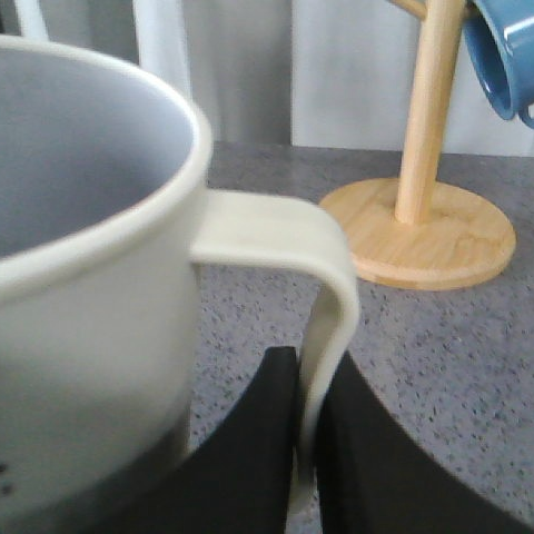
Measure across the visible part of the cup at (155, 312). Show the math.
True span ≈ 5.9 cm
Opposite edges: (155, 78), (155, 478)
Apparent span = 478 - 78 = 400 px
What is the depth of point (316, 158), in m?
0.470
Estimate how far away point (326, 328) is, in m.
0.088
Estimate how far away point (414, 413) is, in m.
0.230
